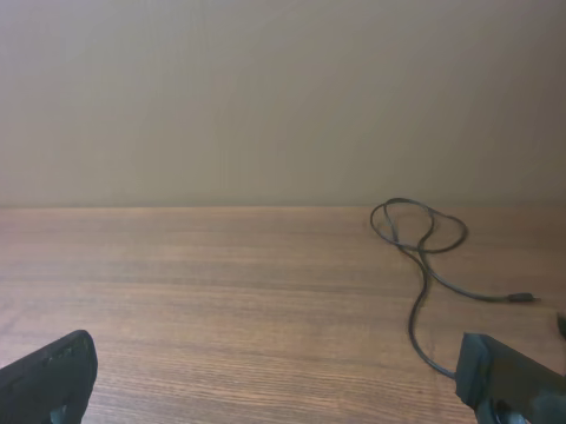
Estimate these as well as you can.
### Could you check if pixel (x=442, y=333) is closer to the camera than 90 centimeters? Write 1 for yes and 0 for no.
1

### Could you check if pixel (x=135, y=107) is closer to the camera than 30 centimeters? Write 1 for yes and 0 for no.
0

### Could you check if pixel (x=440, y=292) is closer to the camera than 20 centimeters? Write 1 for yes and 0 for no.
0

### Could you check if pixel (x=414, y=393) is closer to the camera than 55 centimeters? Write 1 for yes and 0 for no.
1

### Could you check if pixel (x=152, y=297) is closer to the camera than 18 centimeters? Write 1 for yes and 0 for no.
0

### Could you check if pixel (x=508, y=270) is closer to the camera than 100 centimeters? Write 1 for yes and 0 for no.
1

